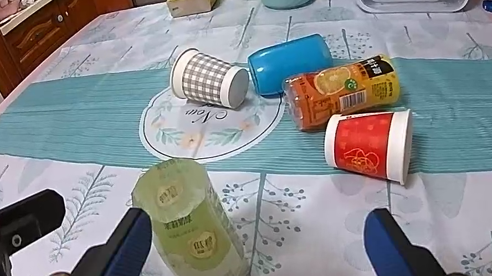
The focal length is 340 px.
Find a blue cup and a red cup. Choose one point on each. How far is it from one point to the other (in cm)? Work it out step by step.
Blue cup: pixel (290, 63), depth ≈ 42.2 cm
Red cup: pixel (368, 147), depth ≈ 28.9 cm
Offset across the image ≈ 11.2 cm
Depth offset = 42.2 − 28.9 = 13.3 cm
Distance = √(offset across the image² + depth offset²) = √(11.2² + 13.3²) = 17.4 cm
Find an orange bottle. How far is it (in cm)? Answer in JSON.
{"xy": [343, 89], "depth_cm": 35.8}
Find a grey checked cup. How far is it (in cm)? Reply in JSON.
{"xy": [208, 78], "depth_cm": 41.6}
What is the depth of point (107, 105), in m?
0.510
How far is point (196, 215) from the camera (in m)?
0.201
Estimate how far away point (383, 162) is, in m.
0.283
